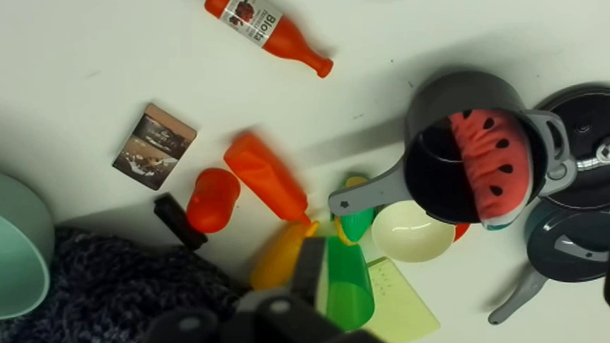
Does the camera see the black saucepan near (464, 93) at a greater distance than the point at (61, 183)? No.
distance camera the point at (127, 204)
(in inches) 22.5 in.
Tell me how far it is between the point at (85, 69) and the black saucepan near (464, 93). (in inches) 13.0 in.
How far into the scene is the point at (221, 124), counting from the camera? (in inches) 19.8 in.
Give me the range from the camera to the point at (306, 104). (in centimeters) 48.2 cm.
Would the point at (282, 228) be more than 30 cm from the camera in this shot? Yes.
